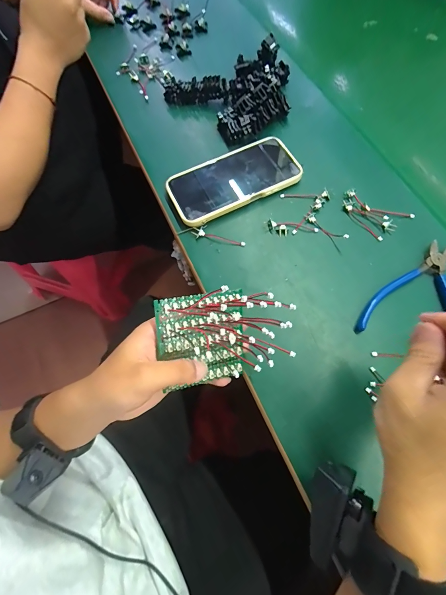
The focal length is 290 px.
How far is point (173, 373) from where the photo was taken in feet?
0.780

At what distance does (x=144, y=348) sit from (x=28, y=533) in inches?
7.34

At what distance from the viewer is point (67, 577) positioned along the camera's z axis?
0.250m

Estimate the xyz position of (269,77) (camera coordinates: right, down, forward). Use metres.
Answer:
(0.069, -0.324, 0.433)

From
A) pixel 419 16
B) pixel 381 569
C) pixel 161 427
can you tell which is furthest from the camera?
pixel 419 16

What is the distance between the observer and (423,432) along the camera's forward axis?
18.1 centimetres

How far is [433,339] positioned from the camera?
20.4 cm

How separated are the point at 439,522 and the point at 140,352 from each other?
233mm

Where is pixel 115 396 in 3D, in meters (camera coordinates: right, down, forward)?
(-0.084, 0.078, 0.231)

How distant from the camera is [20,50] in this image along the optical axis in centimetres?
40.8

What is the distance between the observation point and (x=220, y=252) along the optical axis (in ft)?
1.191

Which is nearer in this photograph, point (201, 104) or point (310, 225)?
point (310, 225)

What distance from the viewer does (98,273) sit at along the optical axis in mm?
1085

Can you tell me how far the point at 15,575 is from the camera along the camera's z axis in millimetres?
226

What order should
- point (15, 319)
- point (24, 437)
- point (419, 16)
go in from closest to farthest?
point (24, 437), point (419, 16), point (15, 319)

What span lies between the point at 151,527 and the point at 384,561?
28.1 centimetres

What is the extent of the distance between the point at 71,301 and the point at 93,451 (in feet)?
2.890

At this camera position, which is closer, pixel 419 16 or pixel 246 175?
pixel 246 175

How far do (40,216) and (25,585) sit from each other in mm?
535

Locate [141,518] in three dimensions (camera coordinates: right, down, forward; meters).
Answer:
(-0.098, 0.266, 0.354)

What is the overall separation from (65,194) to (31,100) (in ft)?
0.566

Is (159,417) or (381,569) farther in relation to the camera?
(159,417)

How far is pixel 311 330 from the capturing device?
32.1 cm
